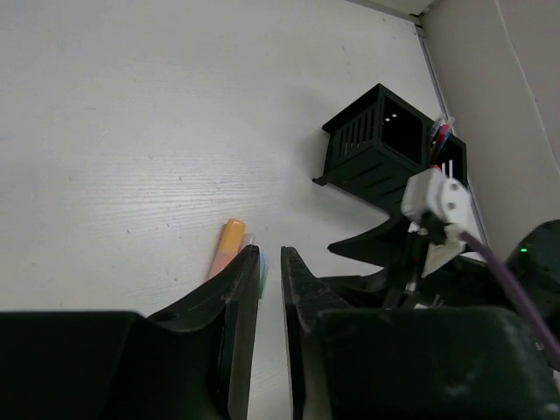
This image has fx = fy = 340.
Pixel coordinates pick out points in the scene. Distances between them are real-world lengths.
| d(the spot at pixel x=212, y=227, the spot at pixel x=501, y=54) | 70.6 cm. |
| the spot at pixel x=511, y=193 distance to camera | 71.8 cm. |
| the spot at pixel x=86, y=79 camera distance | 38.7 cm. |
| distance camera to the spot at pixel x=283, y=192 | 48.8 cm. |
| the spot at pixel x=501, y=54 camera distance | 70.6 cm. |
